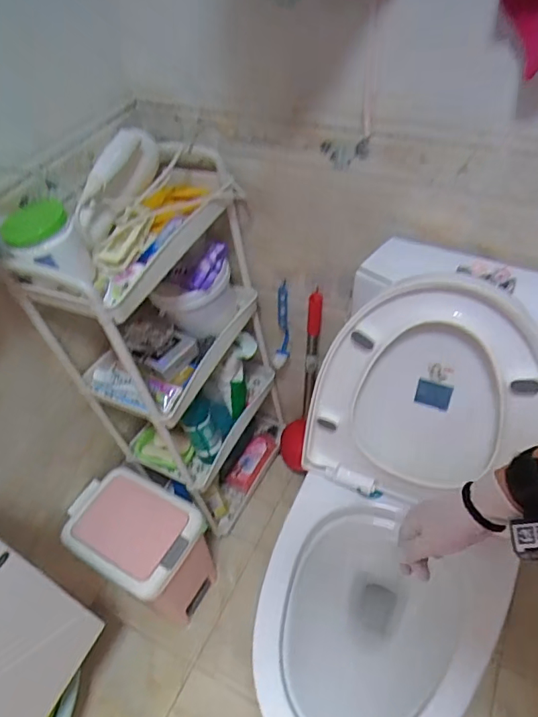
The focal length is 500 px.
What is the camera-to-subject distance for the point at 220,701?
1.115 metres

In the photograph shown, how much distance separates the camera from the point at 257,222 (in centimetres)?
94.6

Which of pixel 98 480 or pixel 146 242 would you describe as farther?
pixel 98 480

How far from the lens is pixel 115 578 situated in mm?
958

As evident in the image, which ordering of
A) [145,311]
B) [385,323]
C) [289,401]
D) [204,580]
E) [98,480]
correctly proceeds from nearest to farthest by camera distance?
1. [385,323]
2. [145,311]
3. [98,480]
4. [204,580]
5. [289,401]

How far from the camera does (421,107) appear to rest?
642 mm

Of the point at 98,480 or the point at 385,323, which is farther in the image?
the point at 98,480

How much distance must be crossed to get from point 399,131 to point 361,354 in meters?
0.323

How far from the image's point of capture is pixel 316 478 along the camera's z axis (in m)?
0.978

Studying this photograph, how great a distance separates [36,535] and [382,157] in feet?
3.099

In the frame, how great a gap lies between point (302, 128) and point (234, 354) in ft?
1.604

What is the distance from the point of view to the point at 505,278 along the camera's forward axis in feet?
2.347

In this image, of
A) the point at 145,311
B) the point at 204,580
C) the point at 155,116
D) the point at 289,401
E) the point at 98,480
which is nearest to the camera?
the point at 155,116

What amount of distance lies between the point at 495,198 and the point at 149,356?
2.049 feet

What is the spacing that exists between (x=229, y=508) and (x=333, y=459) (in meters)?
0.486

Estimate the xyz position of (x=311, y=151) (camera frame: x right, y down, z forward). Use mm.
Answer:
(67, -327, 792)

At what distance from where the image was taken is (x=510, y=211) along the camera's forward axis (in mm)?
731

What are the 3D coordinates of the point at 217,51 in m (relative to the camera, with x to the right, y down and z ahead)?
(-0.071, -0.425, 0.698)

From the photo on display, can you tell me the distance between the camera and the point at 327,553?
1074mm

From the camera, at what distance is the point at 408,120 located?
0.674m

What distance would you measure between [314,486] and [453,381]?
355 millimetres

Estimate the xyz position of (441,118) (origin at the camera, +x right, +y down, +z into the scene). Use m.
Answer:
(0.227, -0.317, 0.665)

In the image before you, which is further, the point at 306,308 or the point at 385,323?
the point at 306,308
